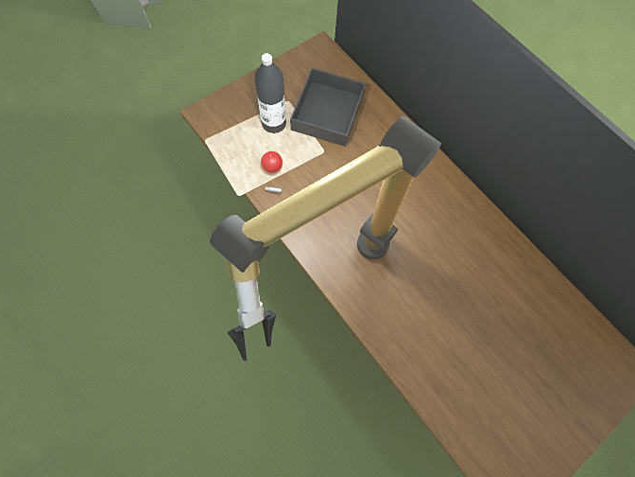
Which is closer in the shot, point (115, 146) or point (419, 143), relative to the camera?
point (419, 143)

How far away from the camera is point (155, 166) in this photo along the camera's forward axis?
85.08 inches

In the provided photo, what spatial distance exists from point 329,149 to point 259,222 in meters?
0.769

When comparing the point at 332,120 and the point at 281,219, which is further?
the point at 332,120

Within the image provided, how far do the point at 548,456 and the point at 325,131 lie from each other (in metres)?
1.190

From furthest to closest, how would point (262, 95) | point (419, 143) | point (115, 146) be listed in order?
point (115, 146) → point (262, 95) → point (419, 143)

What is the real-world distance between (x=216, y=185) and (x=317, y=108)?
2.658ft

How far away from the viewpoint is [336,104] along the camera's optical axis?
1.545 m

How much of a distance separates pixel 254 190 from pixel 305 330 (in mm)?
762

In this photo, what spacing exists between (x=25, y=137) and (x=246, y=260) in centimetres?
204.5

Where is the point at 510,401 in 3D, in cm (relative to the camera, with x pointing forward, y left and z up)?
(120.3, -56.1, -47.3)

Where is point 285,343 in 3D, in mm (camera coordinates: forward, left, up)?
(1869, 140, -465)

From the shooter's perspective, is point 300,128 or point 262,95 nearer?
point 262,95

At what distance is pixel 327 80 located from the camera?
1.550 metres

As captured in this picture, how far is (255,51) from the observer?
8.021 feet

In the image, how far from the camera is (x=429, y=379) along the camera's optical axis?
3.999 ft

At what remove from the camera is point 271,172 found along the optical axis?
1.412 m

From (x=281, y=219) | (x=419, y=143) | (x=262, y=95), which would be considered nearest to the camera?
(x=419, y=143)

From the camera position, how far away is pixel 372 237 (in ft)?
3.987

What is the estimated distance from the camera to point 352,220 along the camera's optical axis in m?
1.390

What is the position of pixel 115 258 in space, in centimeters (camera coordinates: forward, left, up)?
(198.3, 94.2, -9.5)

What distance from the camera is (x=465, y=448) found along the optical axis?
1157mm

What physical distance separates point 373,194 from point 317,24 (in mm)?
1605
